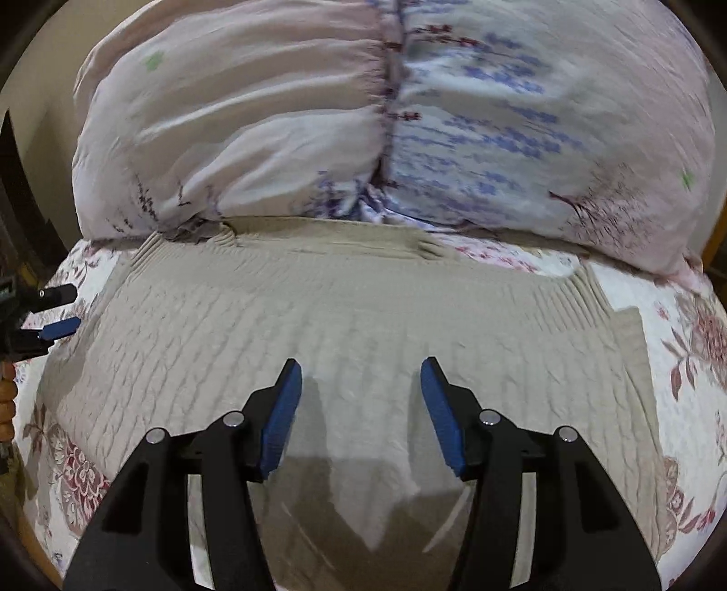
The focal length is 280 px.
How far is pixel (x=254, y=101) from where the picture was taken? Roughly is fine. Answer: In camera coordinates, pixel (x=254, y=101) has a depth of 176 millimeters.
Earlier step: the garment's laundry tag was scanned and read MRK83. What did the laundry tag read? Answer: MRK83
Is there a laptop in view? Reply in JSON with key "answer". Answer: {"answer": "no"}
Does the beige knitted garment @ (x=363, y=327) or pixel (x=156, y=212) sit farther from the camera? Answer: Of the pair the beige knitted garment @ (x=363, y=327) and pixel (x=156, y=212), the one farther out is pixel (x=156, y=212).
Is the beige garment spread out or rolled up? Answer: Spread out
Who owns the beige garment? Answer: Can't tell from the photo
